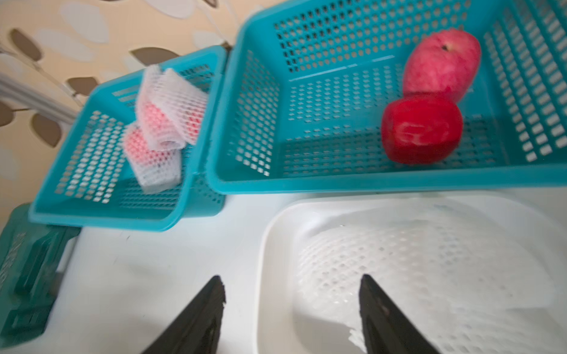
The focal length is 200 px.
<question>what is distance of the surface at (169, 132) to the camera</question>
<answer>Estimated at 331 millimetres.</answer>
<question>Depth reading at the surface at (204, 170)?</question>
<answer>About 241 millimetres.</answer>
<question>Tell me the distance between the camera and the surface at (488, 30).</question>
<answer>The surface at (488, 30) sits about 239 millimetres away.</answer>
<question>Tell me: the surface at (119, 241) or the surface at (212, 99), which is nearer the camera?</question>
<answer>It's the surface at (212, 99).</answer>
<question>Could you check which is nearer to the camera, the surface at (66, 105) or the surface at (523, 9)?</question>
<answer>Going with the surface at (523, 9).</answer>
